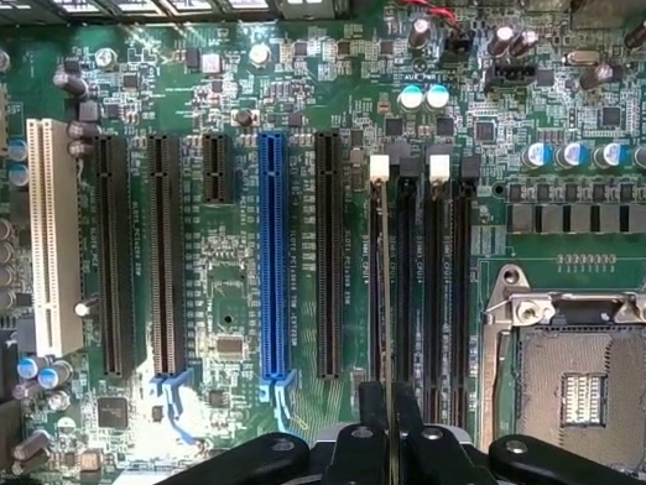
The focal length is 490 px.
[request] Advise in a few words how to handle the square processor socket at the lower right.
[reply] Avoid touching the contact pins
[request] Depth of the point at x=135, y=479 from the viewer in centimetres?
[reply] 19.4 centimetres
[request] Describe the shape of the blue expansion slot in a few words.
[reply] Long, narrow rectangle
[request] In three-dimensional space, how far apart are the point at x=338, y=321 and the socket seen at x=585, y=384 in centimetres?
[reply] 9.7 centimetres
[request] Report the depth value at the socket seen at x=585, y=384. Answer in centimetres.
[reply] 17.7 centimetres
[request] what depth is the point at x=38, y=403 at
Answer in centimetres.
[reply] 19.7 centimetres
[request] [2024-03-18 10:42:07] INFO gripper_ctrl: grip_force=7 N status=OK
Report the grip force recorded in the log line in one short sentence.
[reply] The recorded grip force is 7 N.
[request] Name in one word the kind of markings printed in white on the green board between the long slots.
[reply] Text
